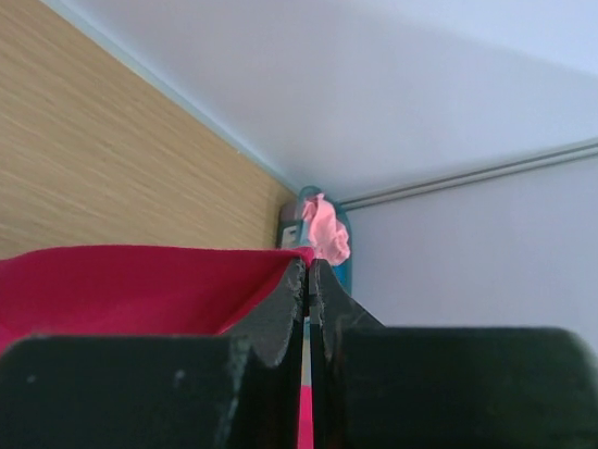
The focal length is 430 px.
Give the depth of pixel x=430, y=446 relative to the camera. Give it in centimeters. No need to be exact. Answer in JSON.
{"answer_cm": 3}
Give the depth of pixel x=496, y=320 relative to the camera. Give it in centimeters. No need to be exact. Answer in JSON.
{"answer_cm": 88}
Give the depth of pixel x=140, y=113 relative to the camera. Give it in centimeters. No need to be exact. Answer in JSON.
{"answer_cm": 77}
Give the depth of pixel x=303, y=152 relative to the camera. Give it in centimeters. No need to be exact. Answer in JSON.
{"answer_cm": 102}
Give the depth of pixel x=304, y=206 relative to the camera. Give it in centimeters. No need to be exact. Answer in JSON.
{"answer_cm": 103}
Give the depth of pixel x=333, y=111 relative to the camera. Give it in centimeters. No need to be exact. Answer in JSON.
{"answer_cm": 88}
